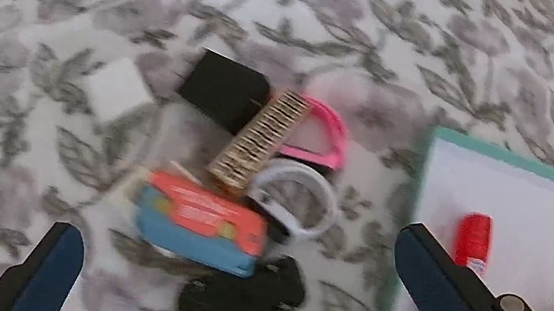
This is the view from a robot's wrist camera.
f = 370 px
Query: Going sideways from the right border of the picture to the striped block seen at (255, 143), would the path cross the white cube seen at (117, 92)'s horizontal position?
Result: no
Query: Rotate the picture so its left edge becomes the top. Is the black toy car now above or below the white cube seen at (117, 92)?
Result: below
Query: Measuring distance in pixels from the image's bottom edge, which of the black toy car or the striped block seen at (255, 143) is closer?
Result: the black toy car
